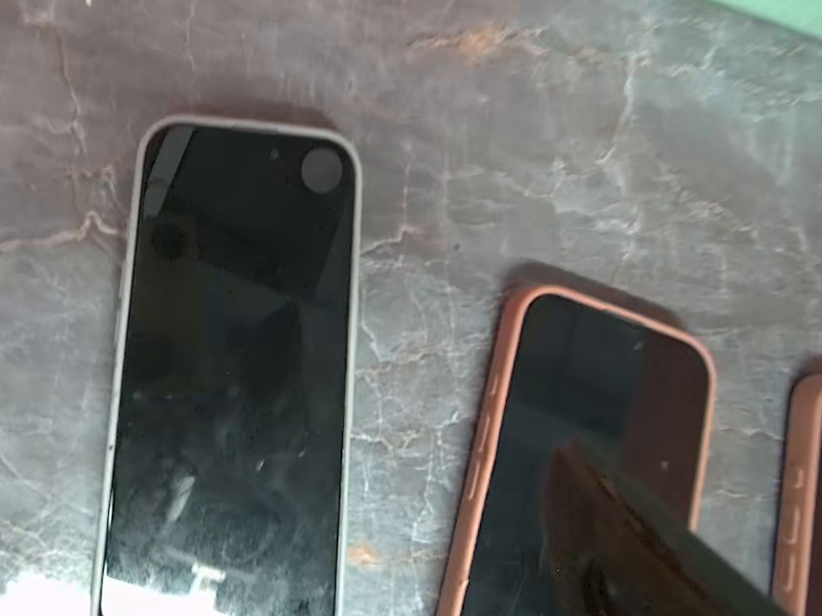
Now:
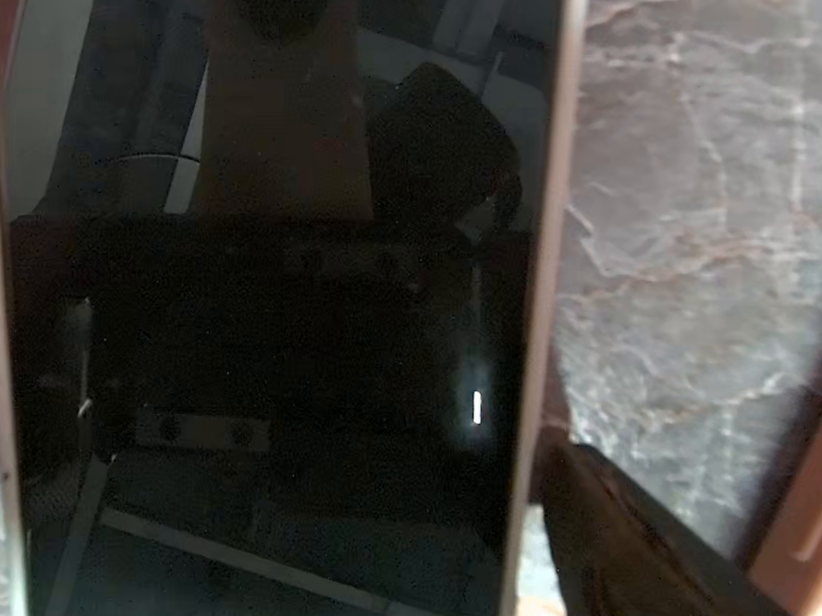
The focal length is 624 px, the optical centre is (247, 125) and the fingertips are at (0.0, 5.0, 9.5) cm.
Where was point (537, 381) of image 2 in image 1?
[350, 415]
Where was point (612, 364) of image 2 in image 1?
[387, 406]
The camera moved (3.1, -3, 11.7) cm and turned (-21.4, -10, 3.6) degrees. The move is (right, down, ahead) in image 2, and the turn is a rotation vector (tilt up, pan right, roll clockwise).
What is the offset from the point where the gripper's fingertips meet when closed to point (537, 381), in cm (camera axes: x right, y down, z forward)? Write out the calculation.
In image 1: (350, 415)
Lens distortion: small, but non-square pixels can throw off triangulation
Depth by eye: about 8.6 cm
Right of the camera: about 4.0 cm
Down from the camera: about 3.3 cm
From the fingertips = (right, down, depth) - fingertips = (4.0, 3.3, 8.6) - (0.0, 5.0, 9.5) = (4.0, -1.7, -0.9) cm
If I closed now, would that point be between the fingertips? no
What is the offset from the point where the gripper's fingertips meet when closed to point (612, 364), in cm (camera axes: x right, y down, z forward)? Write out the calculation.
In image 1: (387, 406)
Lens distortion: small, but non-square pixels can throw off triangulation
Depth by eye: about 9.2 cm
Right of the camera: about 5.4 cm
Down from the camera: about 3.3 cm
From the fingertips = (right, down, depth) - fingertips = (5.4, 3.3, 9.2) - (0.0, 5.0, 9.5) = (5.4, -1.7, -0.3) cm
If I closed now, would that point be between the fingertips? no
